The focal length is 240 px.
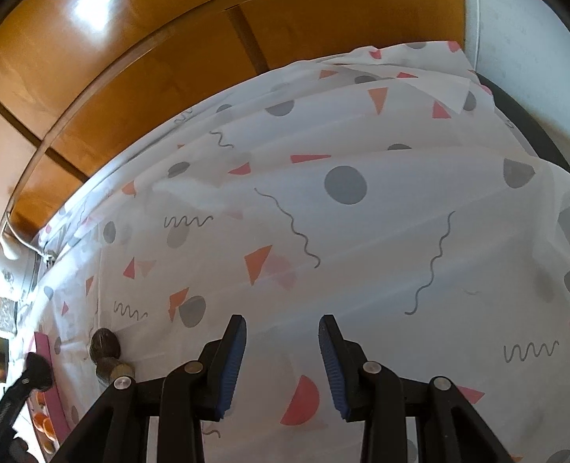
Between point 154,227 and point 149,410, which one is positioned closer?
point 149,410

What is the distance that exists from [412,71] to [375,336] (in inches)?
11.51

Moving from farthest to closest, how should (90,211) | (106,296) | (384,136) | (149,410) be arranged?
(90,211), (106,296), (384,136), (149,410)

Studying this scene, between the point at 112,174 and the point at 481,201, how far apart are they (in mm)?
473

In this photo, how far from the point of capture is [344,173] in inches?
6.53

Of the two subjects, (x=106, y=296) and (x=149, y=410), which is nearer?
(x=149, y=410)

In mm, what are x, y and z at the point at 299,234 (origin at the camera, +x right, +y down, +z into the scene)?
(12, 2, 195)

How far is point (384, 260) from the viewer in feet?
0.534

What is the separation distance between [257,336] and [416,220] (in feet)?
0.478

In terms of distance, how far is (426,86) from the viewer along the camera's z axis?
20.2 cm

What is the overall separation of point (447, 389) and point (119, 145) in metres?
0.478

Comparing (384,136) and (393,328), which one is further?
(384,136)

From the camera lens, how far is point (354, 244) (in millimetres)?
176

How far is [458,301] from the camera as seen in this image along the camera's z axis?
133 mm

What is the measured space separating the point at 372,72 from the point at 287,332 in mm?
296

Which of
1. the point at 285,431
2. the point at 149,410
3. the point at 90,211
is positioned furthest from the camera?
the point at 90,211

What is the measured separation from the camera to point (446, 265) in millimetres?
145

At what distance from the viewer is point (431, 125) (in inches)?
7.91

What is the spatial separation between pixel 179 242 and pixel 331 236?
0.499ft

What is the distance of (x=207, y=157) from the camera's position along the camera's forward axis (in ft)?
0.818

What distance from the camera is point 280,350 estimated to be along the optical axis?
0.156 meters

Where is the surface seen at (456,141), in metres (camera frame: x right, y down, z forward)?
(0.173, -0.097, 0.189)

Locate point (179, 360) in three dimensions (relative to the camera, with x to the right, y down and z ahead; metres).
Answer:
(-0.091, 0.109, 0.172)
